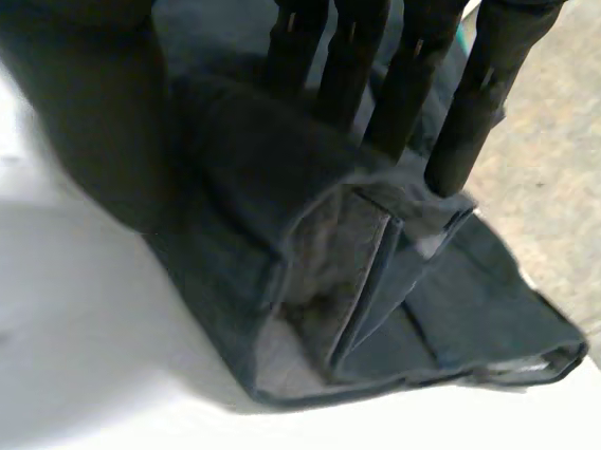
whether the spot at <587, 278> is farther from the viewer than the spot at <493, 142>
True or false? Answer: False.
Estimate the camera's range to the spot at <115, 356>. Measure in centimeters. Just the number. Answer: 14
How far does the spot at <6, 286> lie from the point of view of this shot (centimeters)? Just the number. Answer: 13
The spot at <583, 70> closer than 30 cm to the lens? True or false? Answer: False.
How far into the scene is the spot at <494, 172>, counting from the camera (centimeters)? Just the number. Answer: 71
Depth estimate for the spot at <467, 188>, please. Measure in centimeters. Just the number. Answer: 73
